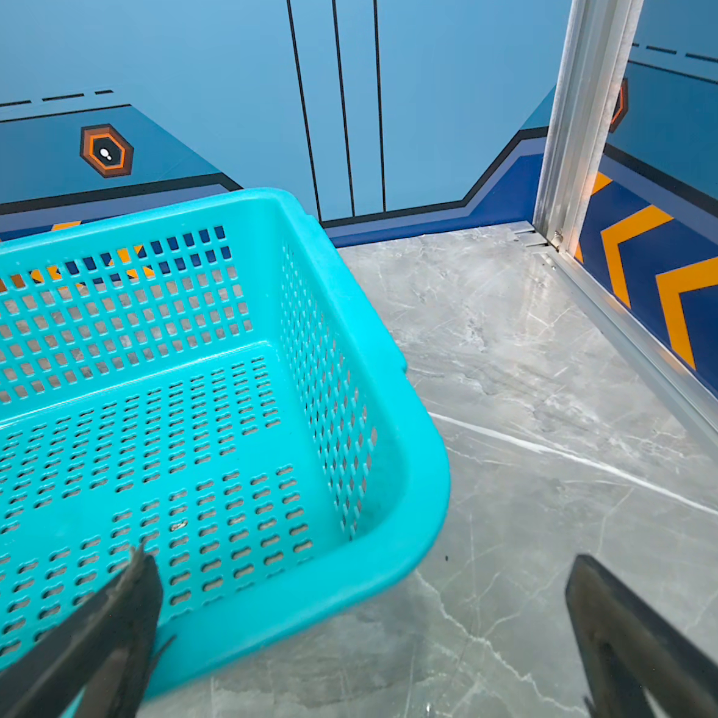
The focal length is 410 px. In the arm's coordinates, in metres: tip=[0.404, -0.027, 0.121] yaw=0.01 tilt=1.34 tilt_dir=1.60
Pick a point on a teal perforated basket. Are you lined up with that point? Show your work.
Teal perforated basket: at (362, 316)
Spot straight below the gripper: (367, 579)
Gap right in the image ≈ -0.002 m
Gap up in the image ≈ 0.088 m
Image right, in the arm's axes = (cos(yaw), sin(yaw)) = (cos(0.01), sin(0.01)) = (1.000, 0.010)
Image up, in the arm's axes = (-sin(yaw), cos(yaw)) = (-0.010, 1.000)
Move = gap right * image right + gap up * image up = -0.002 * (1.000, 0.010) + 0.088 * (-0.010, 1.000) = (-0.003, 0.088) m
Goal = tip + move = (0.404, -0.027) + (-0.003, 0.088) = (0.401, 0.061) m
Length of the move = sqrt((-0.003)^2 + 0.088^2) = 0.088 m
Lined up (within 0.02 m)? 0.088 >= 0.02, so no
